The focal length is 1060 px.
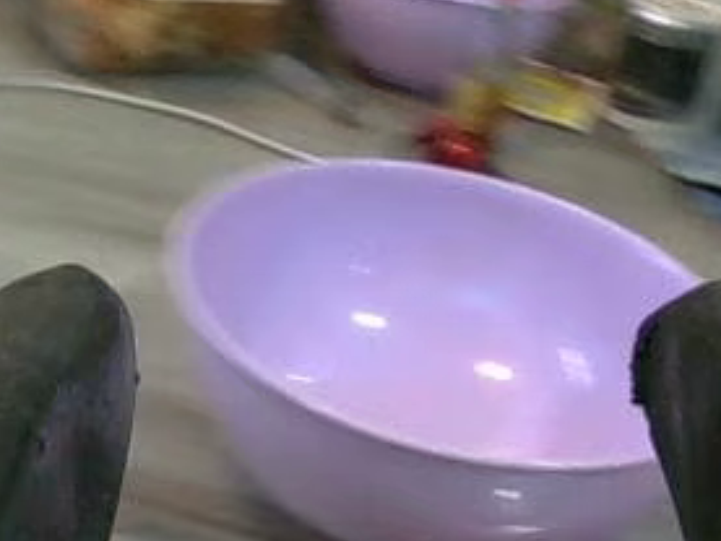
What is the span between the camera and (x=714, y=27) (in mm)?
553

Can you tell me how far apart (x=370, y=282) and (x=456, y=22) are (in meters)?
0.26

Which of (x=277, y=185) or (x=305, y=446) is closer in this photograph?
(x=305, y=446)

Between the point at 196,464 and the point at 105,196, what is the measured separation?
0.520 feet

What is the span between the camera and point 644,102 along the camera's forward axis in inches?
22.37

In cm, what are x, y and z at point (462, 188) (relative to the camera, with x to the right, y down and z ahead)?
(2.9, -2.4, 30.9)

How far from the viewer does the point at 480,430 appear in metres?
0.28

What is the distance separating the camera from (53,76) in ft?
1.61

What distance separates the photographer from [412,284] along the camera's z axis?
297mm

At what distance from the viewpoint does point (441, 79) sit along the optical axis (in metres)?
0.54

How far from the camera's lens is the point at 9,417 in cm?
6.9

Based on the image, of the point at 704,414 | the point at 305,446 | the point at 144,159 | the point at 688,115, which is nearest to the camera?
the point at 704,414

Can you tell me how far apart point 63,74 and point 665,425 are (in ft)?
1.46

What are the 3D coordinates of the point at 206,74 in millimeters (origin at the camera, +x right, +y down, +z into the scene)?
(-78, -99, 528)

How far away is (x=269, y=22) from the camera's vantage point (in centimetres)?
51.7

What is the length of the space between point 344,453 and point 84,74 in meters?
0.35

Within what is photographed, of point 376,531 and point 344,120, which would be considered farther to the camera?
point 344,120

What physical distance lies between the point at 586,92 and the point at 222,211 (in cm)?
37.8

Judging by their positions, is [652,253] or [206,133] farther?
[206,133]

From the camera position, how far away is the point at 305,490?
0.22 metres

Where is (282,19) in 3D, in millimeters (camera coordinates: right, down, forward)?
(-40, -126, 524)

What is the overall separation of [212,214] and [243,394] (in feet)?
0.19

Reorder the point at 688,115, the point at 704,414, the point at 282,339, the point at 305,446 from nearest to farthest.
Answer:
1. the point at 704,414
2. the point at 305,446
3. the point at 282,339
4. the point at 688,115
